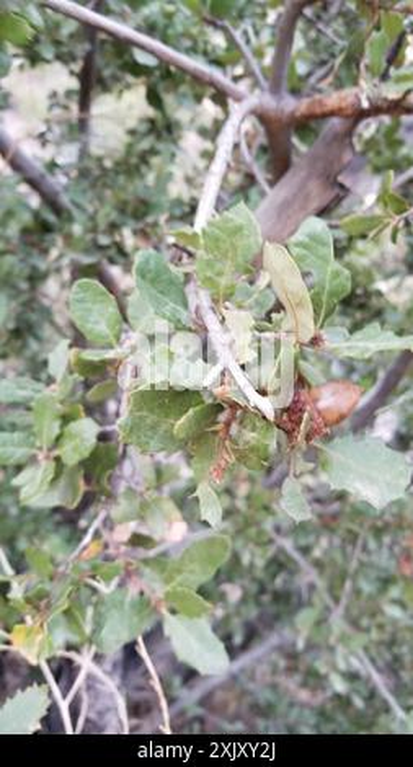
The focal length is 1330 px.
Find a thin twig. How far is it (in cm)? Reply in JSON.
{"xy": [198, 224], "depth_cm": 45.5}
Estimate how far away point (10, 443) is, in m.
0.529
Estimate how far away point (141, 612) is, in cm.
52.8
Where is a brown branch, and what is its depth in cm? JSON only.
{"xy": [307, 183], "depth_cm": 60.0}
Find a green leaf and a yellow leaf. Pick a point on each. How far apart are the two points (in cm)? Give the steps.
Green leaf: pixel (320, 266), depth ≈ 41.4 cm
Yellow leaf: pixel (291, 291), depth ≈ 39.3 cm
Gap across the image ≈ 1.4 cm
Depth gap = 41.4 − 39.3 = 2.1 cm
Straight-line distance = √(gap across the image² + depth gap²) = √(1.4² + 2.1²) = 2.5 cm
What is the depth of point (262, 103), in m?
0.590
